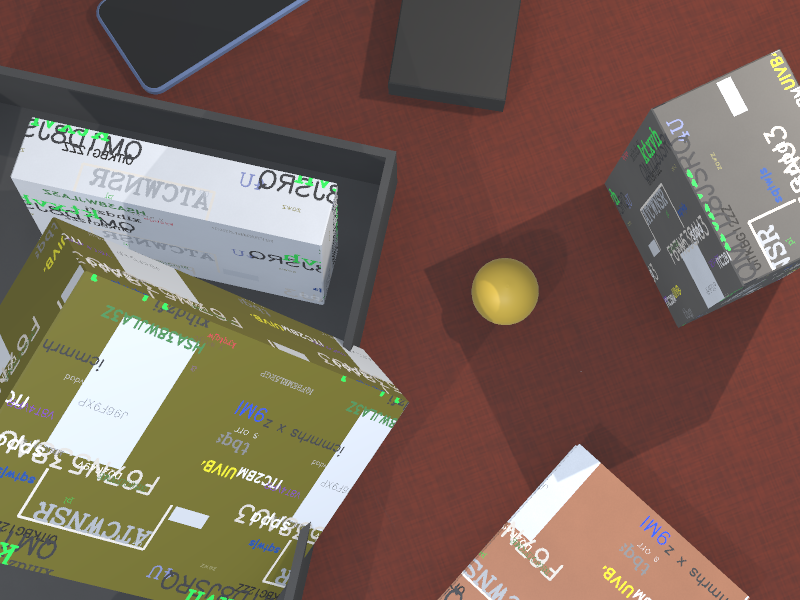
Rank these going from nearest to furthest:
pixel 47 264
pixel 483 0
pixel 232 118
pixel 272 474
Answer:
pixel 47 264, pixel 272 474, pixel 232 118, pixel 483 0

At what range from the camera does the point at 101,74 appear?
2.782 ft

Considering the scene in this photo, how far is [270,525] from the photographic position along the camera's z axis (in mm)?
720

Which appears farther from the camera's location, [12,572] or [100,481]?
[12,572]

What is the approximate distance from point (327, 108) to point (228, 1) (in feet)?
0.299

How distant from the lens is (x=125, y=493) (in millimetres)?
666

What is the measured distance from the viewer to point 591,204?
834mm

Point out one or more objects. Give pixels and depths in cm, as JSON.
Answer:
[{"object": "ball", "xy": [505, 291], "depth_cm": 78.6}]

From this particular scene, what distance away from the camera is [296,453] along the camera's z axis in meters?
0.705

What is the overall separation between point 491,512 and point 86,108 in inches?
13.40

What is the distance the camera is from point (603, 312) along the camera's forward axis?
82.4cm

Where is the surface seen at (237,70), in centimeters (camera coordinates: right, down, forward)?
(-10.2, -14.4, 84.8)

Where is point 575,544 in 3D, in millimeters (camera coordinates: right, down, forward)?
(102, 142, 785)

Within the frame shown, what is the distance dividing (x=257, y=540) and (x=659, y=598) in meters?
0.237

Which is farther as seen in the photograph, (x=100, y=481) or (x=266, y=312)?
(x=266, y=312)

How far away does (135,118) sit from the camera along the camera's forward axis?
2.637 feet

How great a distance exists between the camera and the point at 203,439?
26.49 inches

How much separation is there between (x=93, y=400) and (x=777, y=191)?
34.6cm
